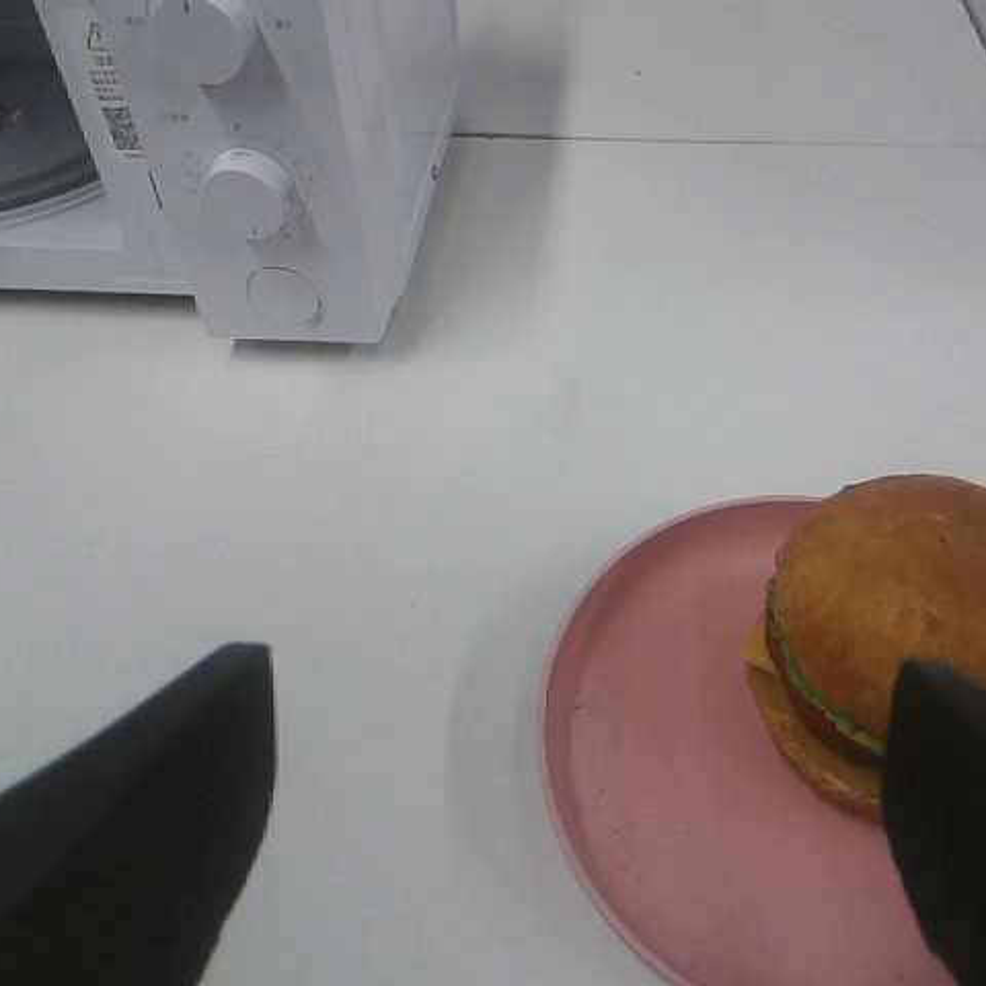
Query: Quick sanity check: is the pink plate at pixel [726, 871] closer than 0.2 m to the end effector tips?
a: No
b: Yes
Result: a: No
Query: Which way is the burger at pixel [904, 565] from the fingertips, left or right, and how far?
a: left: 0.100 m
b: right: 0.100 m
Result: b: right: 0.100 m
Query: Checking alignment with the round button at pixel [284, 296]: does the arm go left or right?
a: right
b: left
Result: b: left
